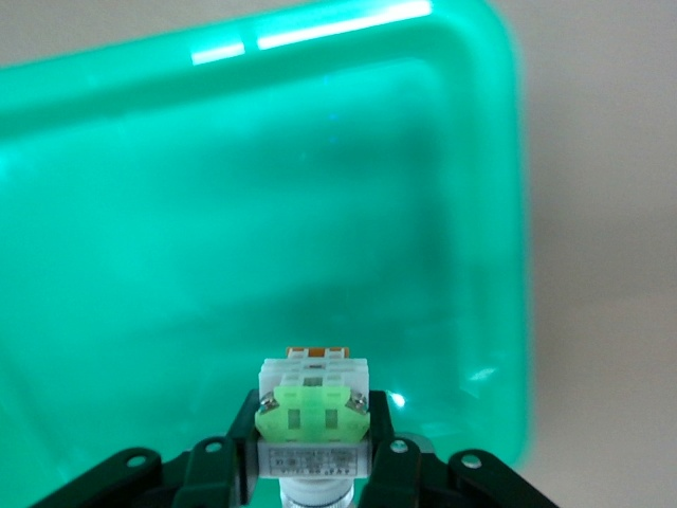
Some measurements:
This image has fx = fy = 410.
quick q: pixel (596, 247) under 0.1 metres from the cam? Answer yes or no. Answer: No.
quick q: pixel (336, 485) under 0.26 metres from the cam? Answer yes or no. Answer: Yes.
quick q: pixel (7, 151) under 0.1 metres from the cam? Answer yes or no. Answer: No.
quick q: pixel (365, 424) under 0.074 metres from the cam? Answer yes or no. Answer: No.
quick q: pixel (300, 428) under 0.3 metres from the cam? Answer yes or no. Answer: Yes.
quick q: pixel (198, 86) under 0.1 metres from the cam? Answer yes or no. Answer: No.
